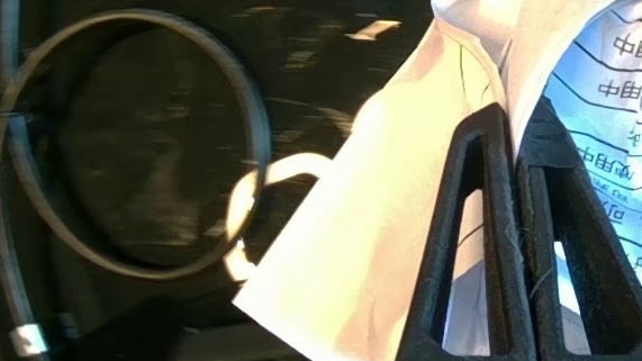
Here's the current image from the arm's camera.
**Question:** How far back from the lens is point (98, 117)? Use millimeters. Roughly is fine.
**Answer:** 273 millimeters

**Question:** Which of point (327, 98) or point (23, 330) is the shorter distance from the camera?
**Answer:** point (327, 98)

**Question:** How far is point (127, 195) from me, looking through this camera? Use millimeters. Roughly is fine.
**Answer:** 271 millimeters

**Question:** what is distance of point (334, 125) to the camera
Use millimeters. Roughly is fine.
**Answer:** 232 millimeters

**Question:** What's the camera depth reading for point (210, 37)? Use millimeters. Roughly is fine.
**Answer:** 245 millimeters

**Question:** Determine the distance from point (151, 289) to point (98, 117). Use millimeters. Roughly is fine.
**Answer:** 64 millimeters

**Question:** What's the range from the camera to point (151, 289)? Use millimeters. Roughly is fine.
**Answer:** 271 millimeters

